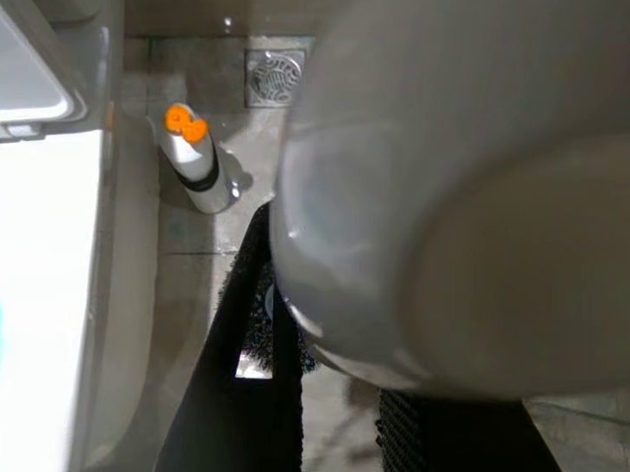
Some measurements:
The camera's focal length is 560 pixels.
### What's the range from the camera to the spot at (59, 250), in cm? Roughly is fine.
About 43 centimeters from the camera.

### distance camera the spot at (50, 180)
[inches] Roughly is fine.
Roughly 17 inches.

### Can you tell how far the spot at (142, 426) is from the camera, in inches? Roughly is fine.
Around 32 inches.

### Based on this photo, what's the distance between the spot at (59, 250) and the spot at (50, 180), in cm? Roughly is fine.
roughly 6 centimeters

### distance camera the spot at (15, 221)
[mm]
I'd say 431 millimeters.

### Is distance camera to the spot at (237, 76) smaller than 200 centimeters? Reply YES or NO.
YES

